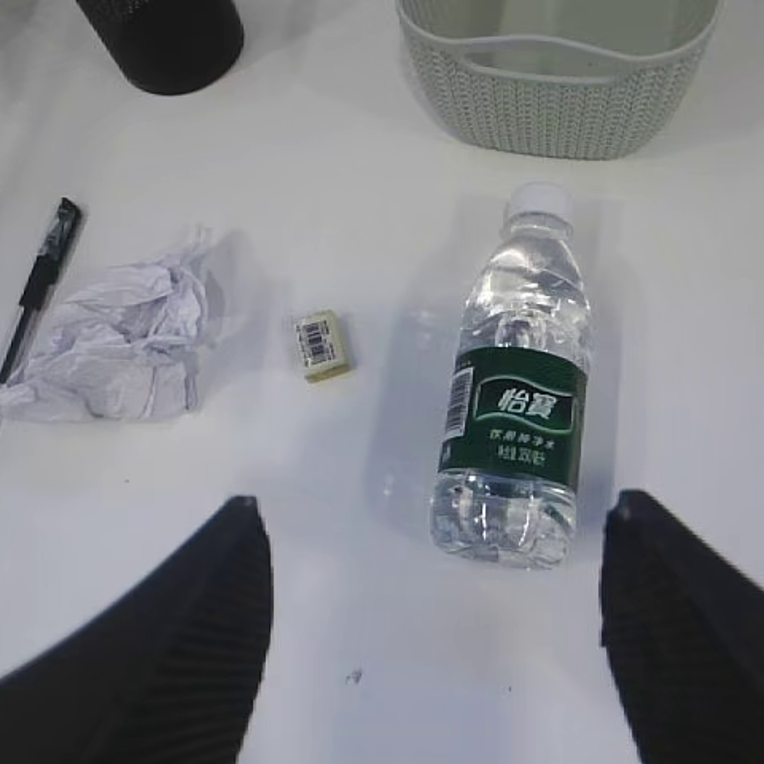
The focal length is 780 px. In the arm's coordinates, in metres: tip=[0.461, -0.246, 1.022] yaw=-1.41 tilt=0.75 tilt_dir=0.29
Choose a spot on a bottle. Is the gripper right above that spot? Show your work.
Bottle: pixel (514, 398)
Where the gripper would land: (485, 573)
Offset right in the image: about 0.016 m
Offset up in the image: about 0.066 m
Image right, in the arm's axes = (cos(yaw), sin(yaw)) = (cos(-1.41), sin(-1.41)) = (0.160, -0.987)
Image up, in the arm's axes = (-sin(yaw), cos(yaw)) = (0.987, 0.160)
Move = offset right * image right + offset up * image up = 0.016 * (0.160, -0.987) + 0.066 * (0.987, 0.160) = (0.068, -0.005) m
Target = tip + move = (0.461, -0.246) + (0.068, -0.005) = (0.529, -0.251) m
Length of the move = sqrt(0.068^2 + (-0.005)^2) = 0.068 m
Lined up (within 0.02 m)? 0.068 >= 0.02, so no
